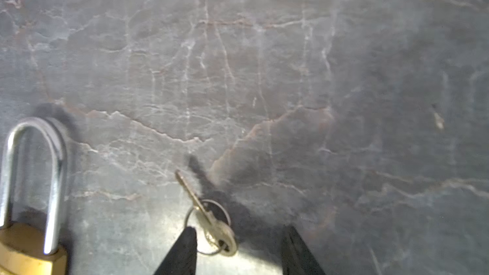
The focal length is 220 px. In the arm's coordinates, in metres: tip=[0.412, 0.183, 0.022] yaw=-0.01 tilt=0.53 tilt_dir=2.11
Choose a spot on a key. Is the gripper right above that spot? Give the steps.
Key: pixel (218, 231)
Spot straight below the gripper: (241, 227)
Offset right in the picture: about -0.011 m
Offset up in the picture: about -0.003 m
Picture right, in the arm's axes = (cos(yaw), sin(yaw)) = (cos(-0.01), sin(-0.01)) = (1.000, -0.010)
Picture up, in the arm's axes = (-sin(yaw), cos(yaw)) = (0.010, 1.000)
Move = offset right * picture right + offset up * picture up = -0.011 * (1.000, -0.010) + (-0.003) * (0.010, 1.000) = (-0.011, -0.003) m
New position = tip + move = (0.412, 0.183) + (-0.011, -0.003) = (0.401, 0.180) m
Distance to move = sqrt((-0.011)^2 + (-0.003)^2) = 0.011 m
Lined up (within 0.02 m)? 0.011 < 0.02, so yes
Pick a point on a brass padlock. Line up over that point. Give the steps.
Brass padlock: pixel (24, 255)
Spot straight below the gripper: (241, 227)
Offset right in the picture: about -0.125 m
Offset up in the picture: about -0.026 m
Picture right, in the arm's axes = (cos(yaw), sin(yaw)) = (cos(-0.01), sin(-0.01)) = (1.000, -0.010)
Picture up, in the arm's axes = (-sin(yaw), cos(yaw)) = (0.010, 1.000)
Move = offset right * picture right + offset up * picture up = -0.125 * (1.000, -0.010) + (-0.026) * (0.010, 1.000) = (-0.125, -0.025) m
New position = tip + move = (0.412, 0.183) + (-0.125, -0.025) = (0.287, 0.158) m
Distance to move = sqrt((-0.125)^2 + (-0.025)^2) = 0.127 m
Lined up before moving (within 0.02 m)? 0.127 >= 0.02, so no
